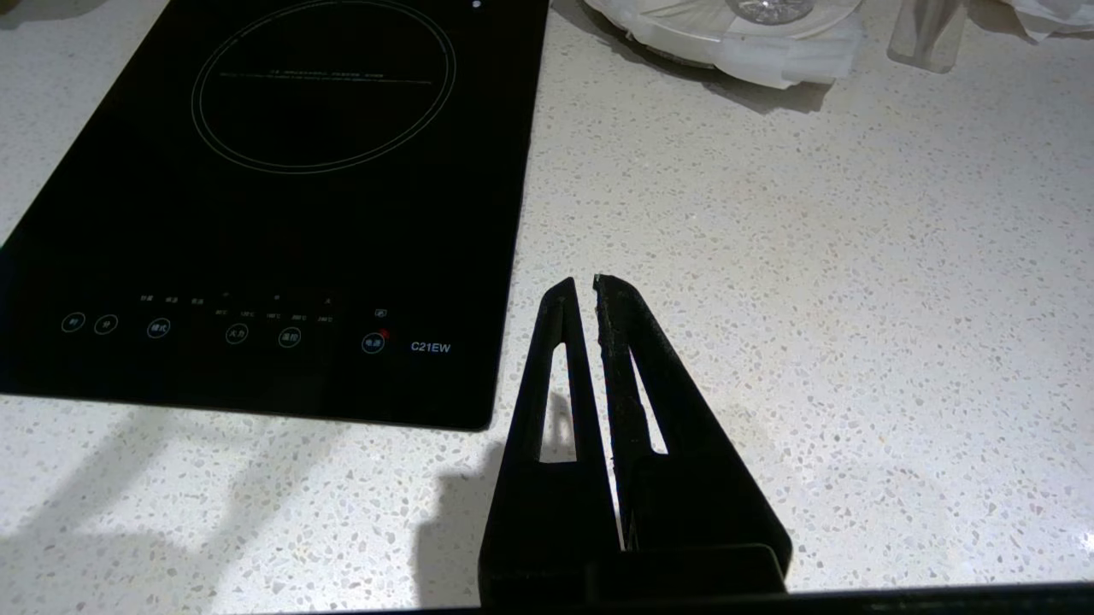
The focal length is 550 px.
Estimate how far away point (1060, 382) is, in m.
0.289
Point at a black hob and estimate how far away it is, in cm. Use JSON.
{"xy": [256, 254], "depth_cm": 32.5}
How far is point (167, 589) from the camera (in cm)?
24.6
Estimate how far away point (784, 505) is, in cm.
26.0
